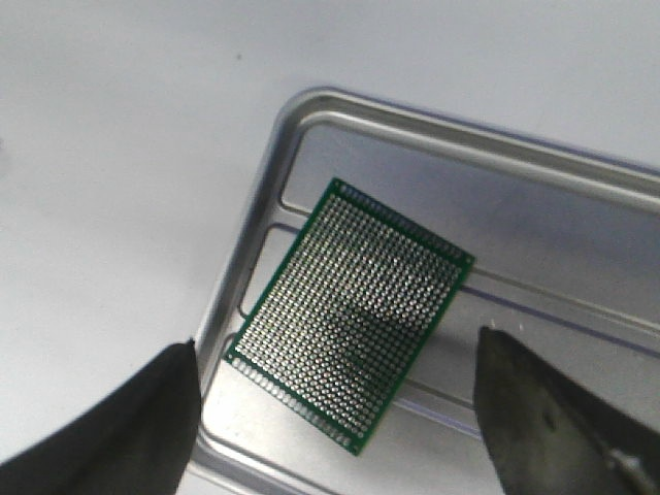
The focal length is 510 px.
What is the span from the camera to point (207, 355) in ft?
0.629

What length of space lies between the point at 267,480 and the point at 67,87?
186 millimetres

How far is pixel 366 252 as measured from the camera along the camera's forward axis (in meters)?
0.189

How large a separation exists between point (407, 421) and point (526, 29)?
15.3cm

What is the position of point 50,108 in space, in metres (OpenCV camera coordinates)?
(-0.123, -0.057, 0.229)

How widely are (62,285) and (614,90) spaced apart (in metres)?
0.228

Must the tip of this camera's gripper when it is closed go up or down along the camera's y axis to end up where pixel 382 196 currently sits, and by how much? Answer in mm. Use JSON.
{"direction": "up", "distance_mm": 47}

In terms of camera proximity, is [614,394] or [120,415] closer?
[120,415]

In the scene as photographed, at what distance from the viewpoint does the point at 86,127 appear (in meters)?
0.224

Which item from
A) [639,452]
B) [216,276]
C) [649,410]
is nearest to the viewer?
[639,452]

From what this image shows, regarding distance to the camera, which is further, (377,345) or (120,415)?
(377,345)

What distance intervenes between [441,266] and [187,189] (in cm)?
10.7

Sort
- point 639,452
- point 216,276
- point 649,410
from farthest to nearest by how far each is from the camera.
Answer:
point 216,276 → point 649,410 → point 639,452

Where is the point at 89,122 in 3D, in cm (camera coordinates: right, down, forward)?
(-10.4, -5.0, 22.4)

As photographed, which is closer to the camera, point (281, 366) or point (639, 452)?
point (639, 452)

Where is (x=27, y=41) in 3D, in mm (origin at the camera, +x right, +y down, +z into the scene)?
(-139, -90, 238)

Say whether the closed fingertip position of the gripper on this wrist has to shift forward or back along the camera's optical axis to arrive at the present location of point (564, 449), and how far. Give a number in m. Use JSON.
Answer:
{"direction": "back", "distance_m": 0.040}

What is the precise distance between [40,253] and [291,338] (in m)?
0.115

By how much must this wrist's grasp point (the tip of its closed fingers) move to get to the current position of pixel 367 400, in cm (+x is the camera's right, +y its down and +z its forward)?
(1.1, 2.6, 6.3)

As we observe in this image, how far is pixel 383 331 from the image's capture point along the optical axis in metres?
0.183

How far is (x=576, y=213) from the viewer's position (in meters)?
0.179

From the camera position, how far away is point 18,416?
204 millimetres

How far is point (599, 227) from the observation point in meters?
0.177

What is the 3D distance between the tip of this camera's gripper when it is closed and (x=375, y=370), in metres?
0.068

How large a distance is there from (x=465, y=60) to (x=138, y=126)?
0.452 feet

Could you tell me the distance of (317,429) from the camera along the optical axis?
0.596ft

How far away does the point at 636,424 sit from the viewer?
3.00 inches
